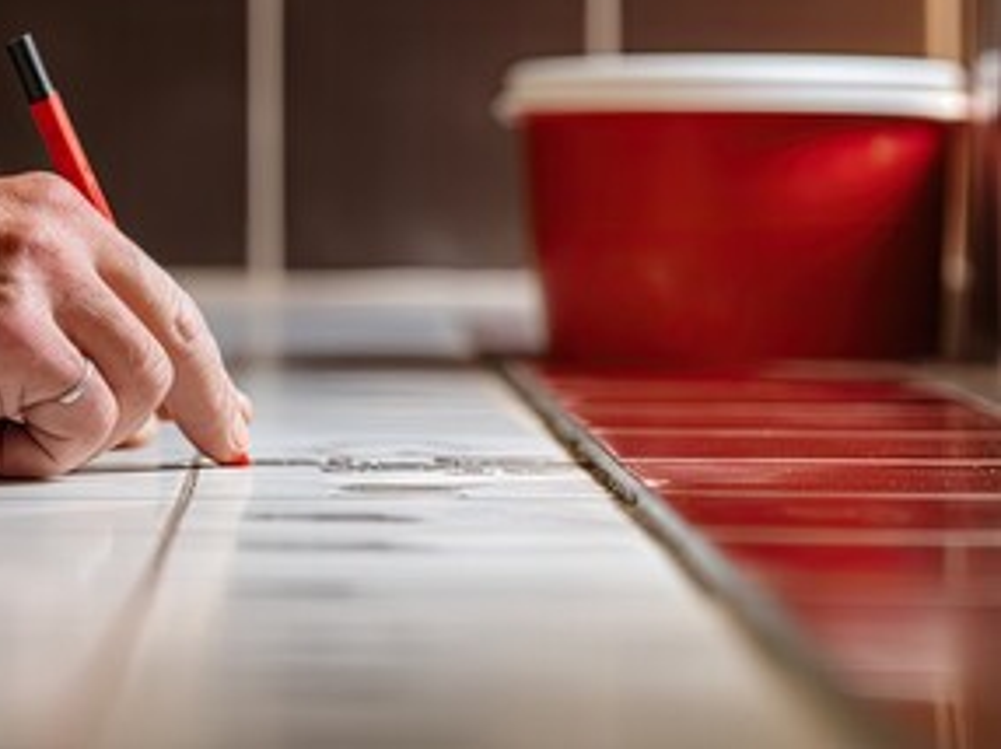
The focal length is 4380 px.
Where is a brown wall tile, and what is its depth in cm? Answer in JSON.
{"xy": [775, 12], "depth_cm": 249.1}
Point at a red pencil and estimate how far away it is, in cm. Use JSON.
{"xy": [54, 124], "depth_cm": 145.0}
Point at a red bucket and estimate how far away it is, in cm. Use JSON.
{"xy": [736, 204], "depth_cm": 180.0}
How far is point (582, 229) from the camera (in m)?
1.841
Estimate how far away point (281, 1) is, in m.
2.549
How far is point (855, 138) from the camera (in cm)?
179.8
